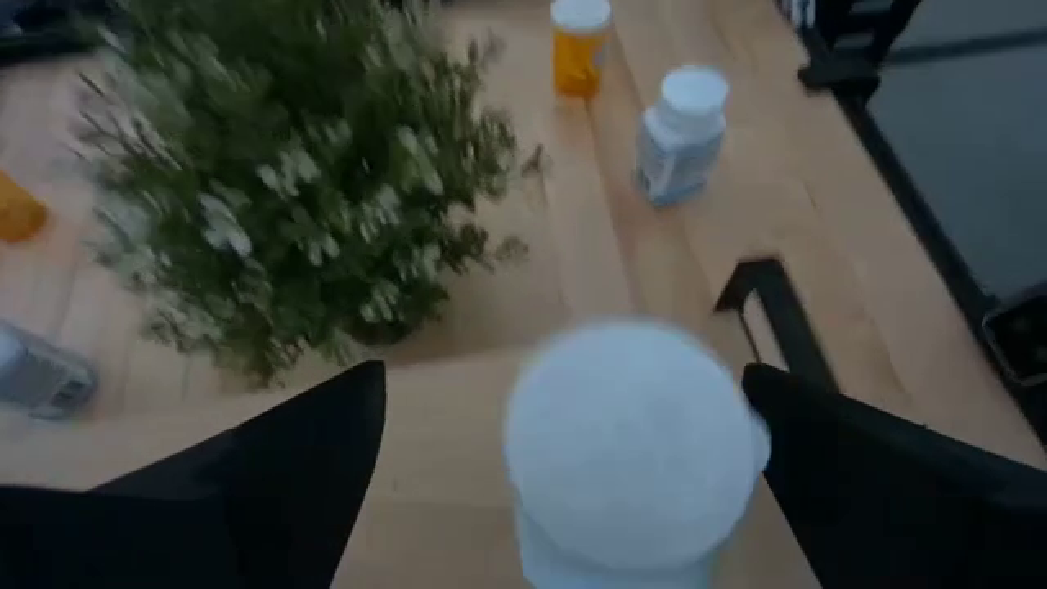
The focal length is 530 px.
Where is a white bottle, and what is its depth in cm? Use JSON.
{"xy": [684, 123], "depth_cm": 32.4}
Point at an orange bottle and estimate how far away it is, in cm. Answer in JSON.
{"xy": [26, 223], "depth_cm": 39.4}
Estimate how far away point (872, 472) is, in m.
0.073
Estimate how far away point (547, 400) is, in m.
0.085
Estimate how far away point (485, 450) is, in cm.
16.9
